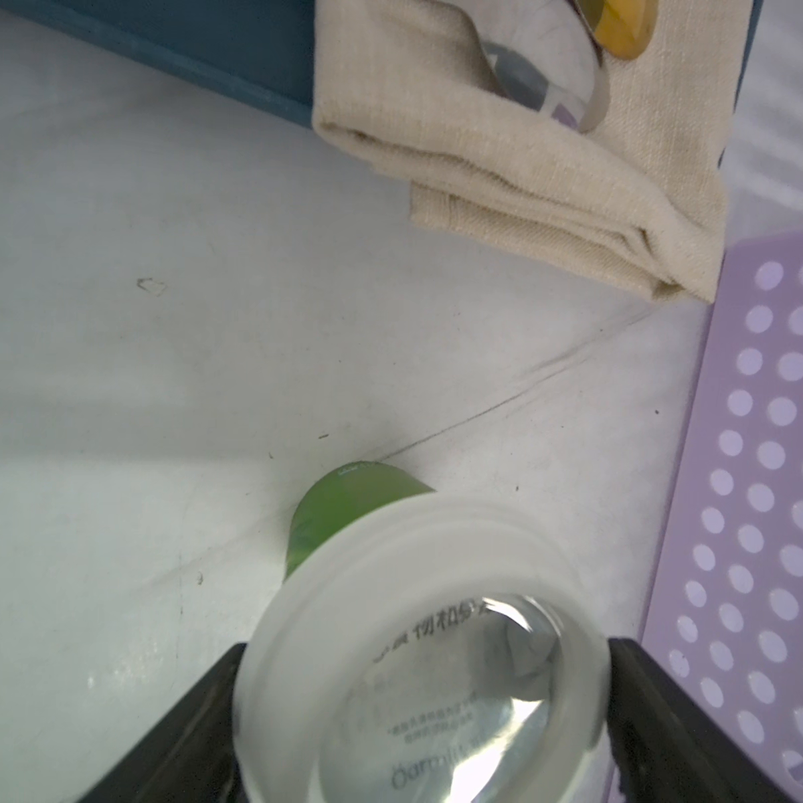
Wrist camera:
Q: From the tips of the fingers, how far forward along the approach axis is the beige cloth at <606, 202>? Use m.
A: About 0.062 metres.
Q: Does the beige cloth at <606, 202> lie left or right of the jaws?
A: Right.
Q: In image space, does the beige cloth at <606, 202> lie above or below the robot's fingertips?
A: Above.
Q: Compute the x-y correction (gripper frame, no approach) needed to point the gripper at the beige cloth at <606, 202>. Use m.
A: 0.048 metres right, 0.079 metres up.
